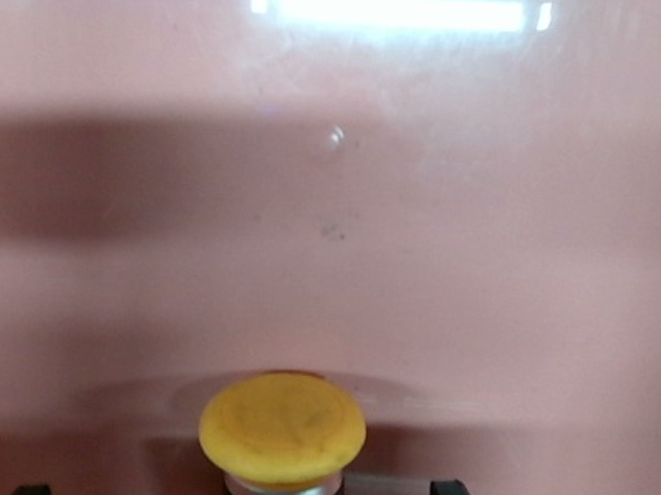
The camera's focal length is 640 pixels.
Given the button at pixel (284, 439) and the surface at (468, 396), the farther one from the lens is the surface at (468, 396).
The camera is separated from the surface at (327, 171) by 15cm.
Along the camera's viewing axis, the surface at (328, 260) is 16cm out.
The camera sees the surface at (494, 174) at a depth of 16cm.
From the viewpoint of this photo, the surface at (656, 252) is 16cm away.
The actual distance between the surface at (294, 53) and the button at pixel (284, 439) is close to 9cm.
The z-distance from the camera to the surface at (641, 187) is 16cm.
The distance from the camera to the surface at (294, 53) is 15cm.
